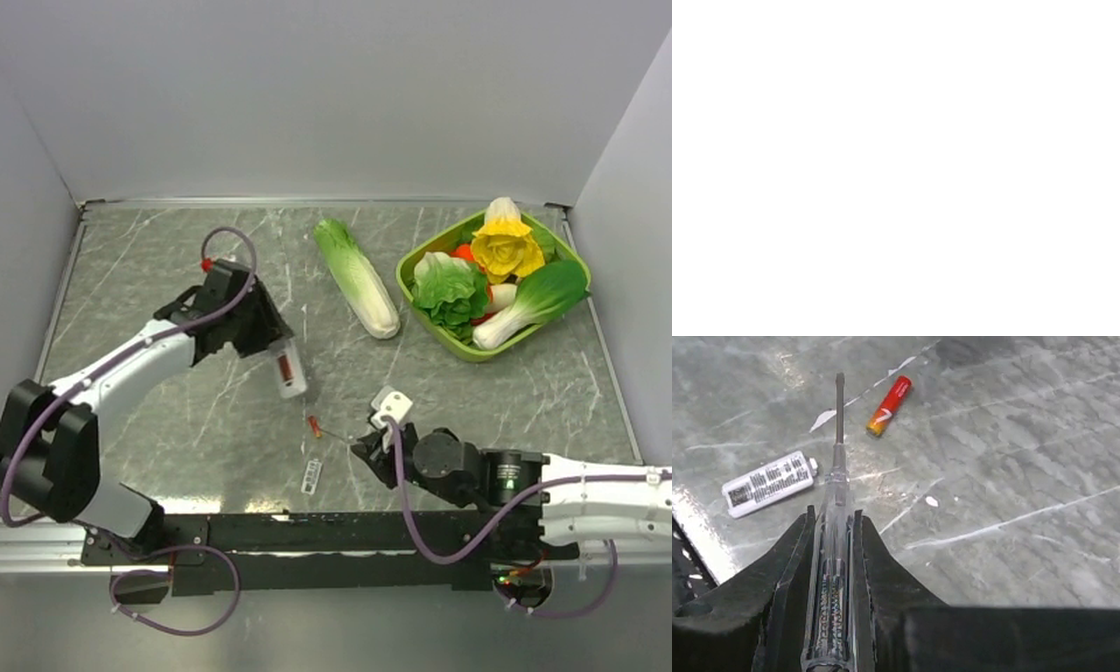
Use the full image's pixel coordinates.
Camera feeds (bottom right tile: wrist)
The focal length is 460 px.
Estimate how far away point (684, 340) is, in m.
0.324
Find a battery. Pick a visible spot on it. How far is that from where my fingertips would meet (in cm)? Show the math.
Where the fingertips would meet: at (834, 526), depth ~ 14.9 cm
Battery: at (889, 404), depth ~ 29.6 cm
Forward = object depth - fingertip depth = 29.6 - 14.9 = 14.7 cm
Right of the fingertips ~ 3.0 cm
Down from the fingertips ~ -6.0 cm
Distance = sqrt(forward**2 + right**2 + down**2) = sqrt(14.7**2 + 3.0**2 + (-6.0)**2) = 16.2 cm
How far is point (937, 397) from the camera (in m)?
0.304
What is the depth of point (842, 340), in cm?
32.0
